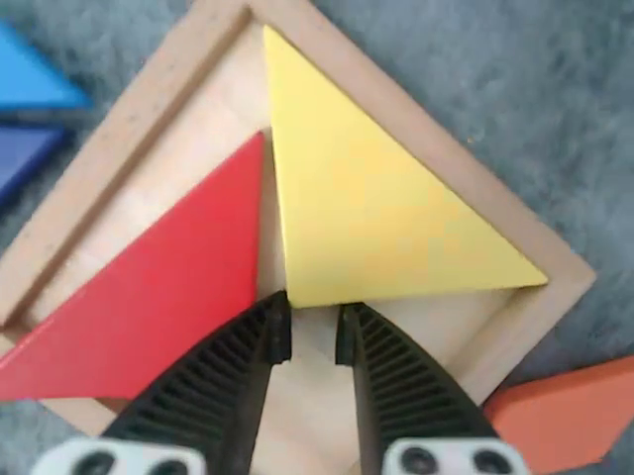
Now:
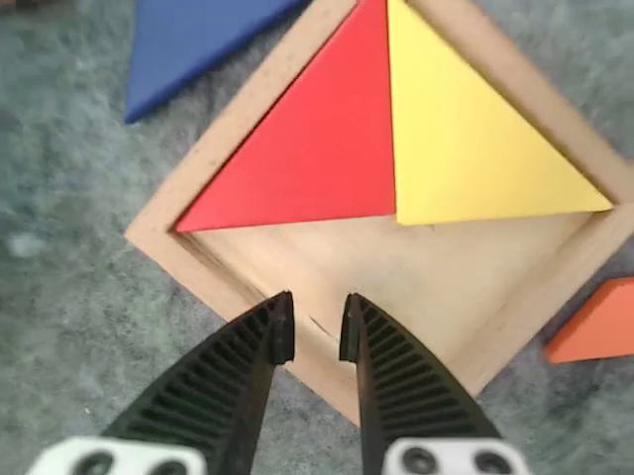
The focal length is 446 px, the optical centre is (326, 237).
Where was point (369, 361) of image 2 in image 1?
on the gripper
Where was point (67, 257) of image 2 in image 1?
out of view
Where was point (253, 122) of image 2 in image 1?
[25, 295]
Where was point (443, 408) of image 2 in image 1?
on the gripper
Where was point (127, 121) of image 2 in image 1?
out of view
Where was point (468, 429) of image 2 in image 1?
on the gripper
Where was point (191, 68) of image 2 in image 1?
out of view
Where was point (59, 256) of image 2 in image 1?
out of view
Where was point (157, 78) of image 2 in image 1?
out of view
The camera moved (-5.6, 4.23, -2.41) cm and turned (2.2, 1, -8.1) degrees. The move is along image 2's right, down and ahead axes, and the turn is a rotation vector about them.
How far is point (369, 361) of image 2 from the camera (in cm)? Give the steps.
In image 1: it moves with the camera, so can't triangulate
Depth by eye ≈ 9.8 cm
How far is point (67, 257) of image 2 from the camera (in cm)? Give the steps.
In image 1: out of view, so can't triangulate
Depth by eye ≈ 14.6 cm
